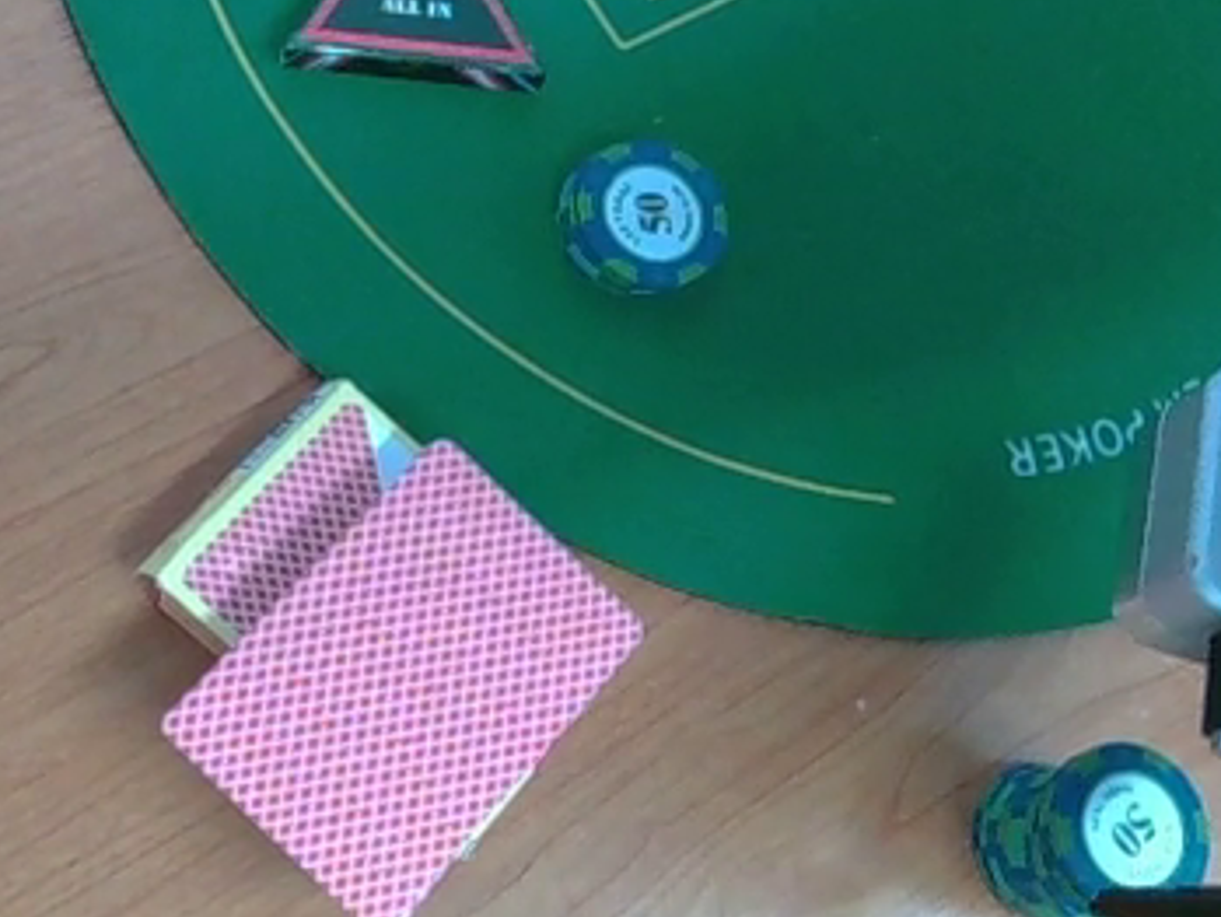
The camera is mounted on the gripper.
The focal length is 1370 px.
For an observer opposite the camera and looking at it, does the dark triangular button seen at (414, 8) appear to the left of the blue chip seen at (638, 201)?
No.

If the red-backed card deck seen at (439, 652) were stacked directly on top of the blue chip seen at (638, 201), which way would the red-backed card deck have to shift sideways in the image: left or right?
Right.

